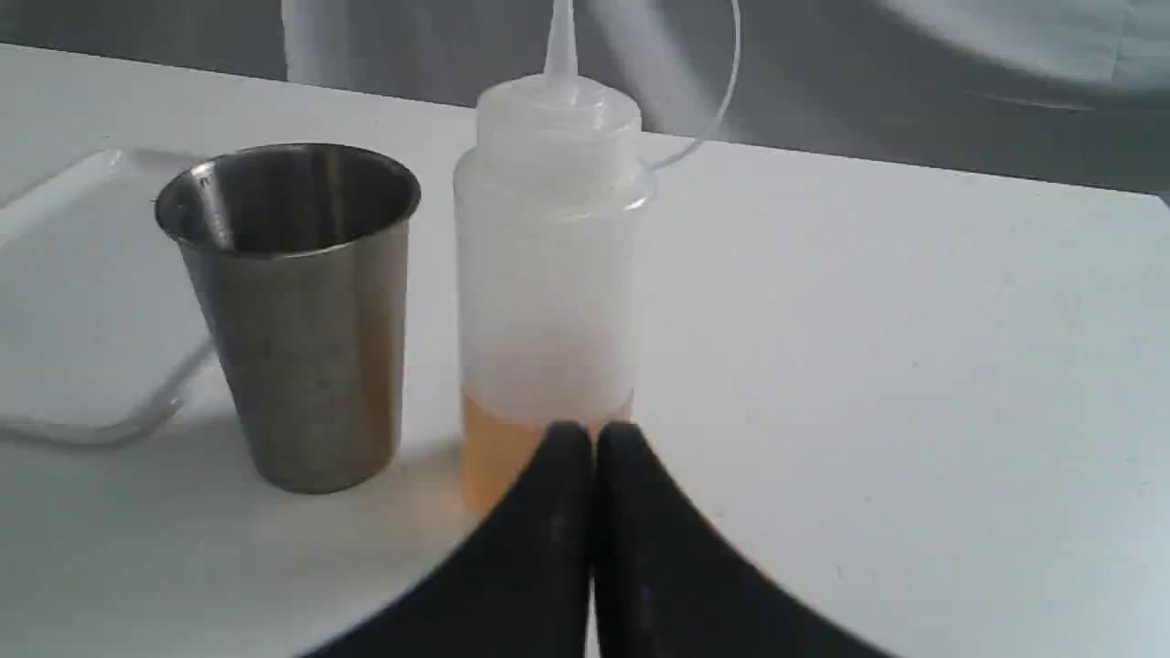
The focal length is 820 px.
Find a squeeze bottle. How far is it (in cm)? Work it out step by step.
Position in the image: (549, 273)
Endpoints: (457, 258), (633, 253)
Size in the image = √((633 - 457)² + (258 - 253)²) = 176 px
Actual size ≈ 5.9 cm
Distance = focal length · actual size / size in the image = 820 · 5.9 / 176 = 27.5 cm
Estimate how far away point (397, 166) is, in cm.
32.5
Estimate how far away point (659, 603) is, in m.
0.071
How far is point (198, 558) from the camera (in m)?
0.306
